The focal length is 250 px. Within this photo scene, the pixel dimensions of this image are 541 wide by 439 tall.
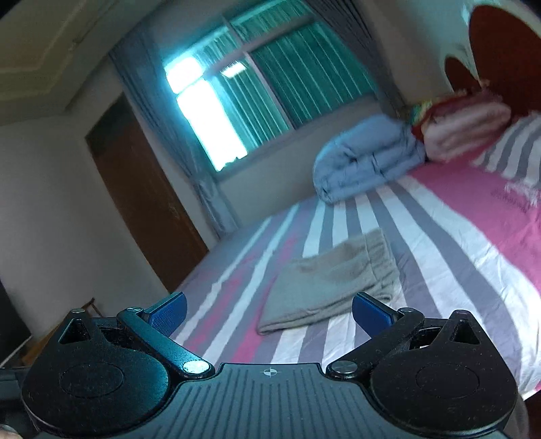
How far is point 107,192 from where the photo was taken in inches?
86.91

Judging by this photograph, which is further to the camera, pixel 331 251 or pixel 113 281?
pixel 113 281

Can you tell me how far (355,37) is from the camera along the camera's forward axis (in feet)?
4.45

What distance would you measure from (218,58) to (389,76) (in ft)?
4.62

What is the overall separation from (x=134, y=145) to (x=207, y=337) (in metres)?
2.05

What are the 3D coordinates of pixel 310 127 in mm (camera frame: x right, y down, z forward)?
(293, -819, 1780)

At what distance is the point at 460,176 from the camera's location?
679 millimetres

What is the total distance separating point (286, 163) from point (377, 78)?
99.2 centimetres

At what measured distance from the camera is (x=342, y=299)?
467 millimetres

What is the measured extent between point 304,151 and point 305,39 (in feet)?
3.29

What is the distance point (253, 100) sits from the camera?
1.86 meters

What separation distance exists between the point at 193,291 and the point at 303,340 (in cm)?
75.1

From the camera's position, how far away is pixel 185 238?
2.24m

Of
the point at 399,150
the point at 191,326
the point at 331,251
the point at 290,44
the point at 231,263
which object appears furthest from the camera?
the point at 290,44

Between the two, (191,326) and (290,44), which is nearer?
(191,326)

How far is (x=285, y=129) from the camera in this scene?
1896 mm

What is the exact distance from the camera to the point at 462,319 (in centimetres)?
6.9

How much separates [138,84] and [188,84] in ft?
1.52

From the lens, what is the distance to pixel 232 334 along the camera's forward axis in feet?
1.98

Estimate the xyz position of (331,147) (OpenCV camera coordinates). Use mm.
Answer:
(281, -417, 1115)

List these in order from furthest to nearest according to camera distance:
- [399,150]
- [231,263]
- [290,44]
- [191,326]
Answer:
1. [290,44]
2. [231,263]
3. [399,150]
4. [191,326]

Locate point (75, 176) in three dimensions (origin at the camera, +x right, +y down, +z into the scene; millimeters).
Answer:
(-1998, -591, 1918)
